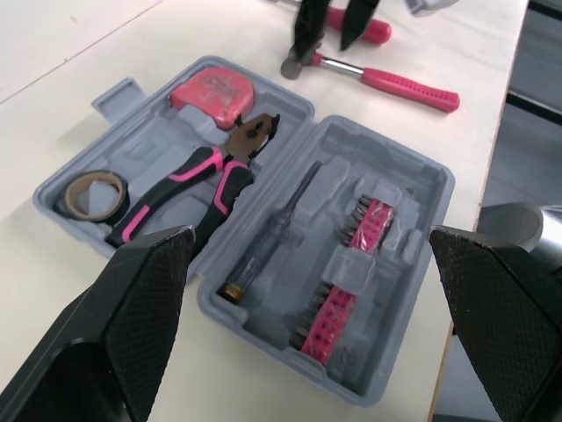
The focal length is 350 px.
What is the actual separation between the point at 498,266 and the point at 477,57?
0.440 metres

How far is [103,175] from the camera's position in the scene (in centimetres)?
24.1

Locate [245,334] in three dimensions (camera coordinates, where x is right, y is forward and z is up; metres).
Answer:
(-0.024, 0.193, -0.071)

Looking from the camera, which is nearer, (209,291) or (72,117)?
(209,291)

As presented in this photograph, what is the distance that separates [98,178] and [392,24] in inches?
15.18

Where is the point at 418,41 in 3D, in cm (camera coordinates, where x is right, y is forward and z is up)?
(15.8, 41.8, 20.2)

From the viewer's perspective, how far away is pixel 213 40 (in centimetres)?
35.9

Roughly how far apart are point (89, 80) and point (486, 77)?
422mm

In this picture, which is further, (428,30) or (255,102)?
(428,30)

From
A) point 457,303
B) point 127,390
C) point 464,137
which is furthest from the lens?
point 464,137

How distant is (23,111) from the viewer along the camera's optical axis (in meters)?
0.274

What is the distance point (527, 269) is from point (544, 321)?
0.039ft

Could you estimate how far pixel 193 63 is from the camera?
0.307 metres

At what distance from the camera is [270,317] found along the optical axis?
209 millimetres

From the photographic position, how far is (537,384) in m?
0.061

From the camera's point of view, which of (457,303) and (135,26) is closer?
(457,303)

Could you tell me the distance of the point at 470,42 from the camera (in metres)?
0.436

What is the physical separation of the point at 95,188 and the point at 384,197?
0.209 meters

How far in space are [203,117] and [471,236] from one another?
23.6 centimetres

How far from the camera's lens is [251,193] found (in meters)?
0.246

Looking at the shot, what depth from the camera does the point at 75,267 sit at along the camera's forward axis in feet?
0.690

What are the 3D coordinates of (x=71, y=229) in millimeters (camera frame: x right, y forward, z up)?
(-136, 213, -13)

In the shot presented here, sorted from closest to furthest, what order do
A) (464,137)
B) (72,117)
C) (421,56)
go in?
(72,117) → (464,137) → (421,56)
